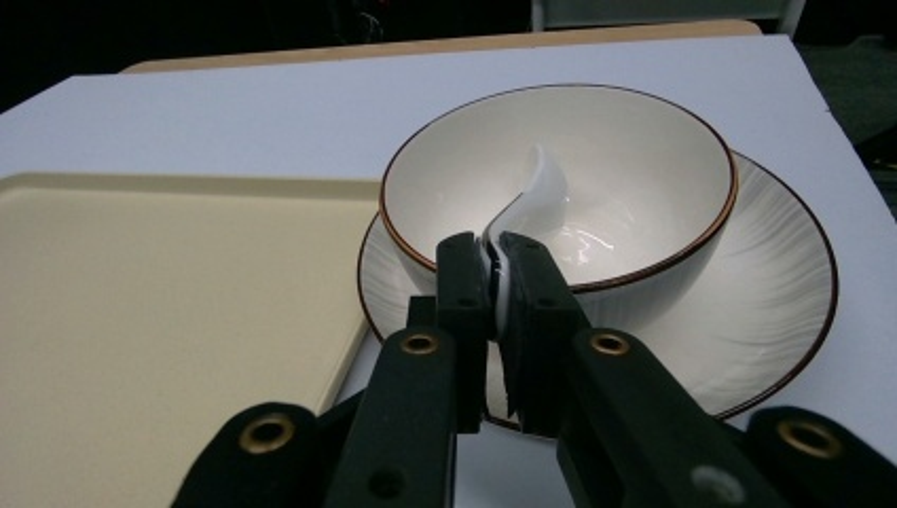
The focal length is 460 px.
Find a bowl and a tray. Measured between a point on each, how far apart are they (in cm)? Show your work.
Bowl: pixel (644, 157), depth ≈ 18.1 cm
Tray: pixel (182, 316), depth ≈ 23.5 cm
Difference across the image ≈ 22.5 cm
Depth difference = 23.5 − 18.1 = 5.4 cm
Distance = √(difference across the image² + depth difference²) = √(22.5² + 5.4²) = 23.1 cm
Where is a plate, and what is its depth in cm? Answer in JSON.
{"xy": [737, 339], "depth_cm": 16.4}
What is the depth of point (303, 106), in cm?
40.4
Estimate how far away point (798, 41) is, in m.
1.670
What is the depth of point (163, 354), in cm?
21.8
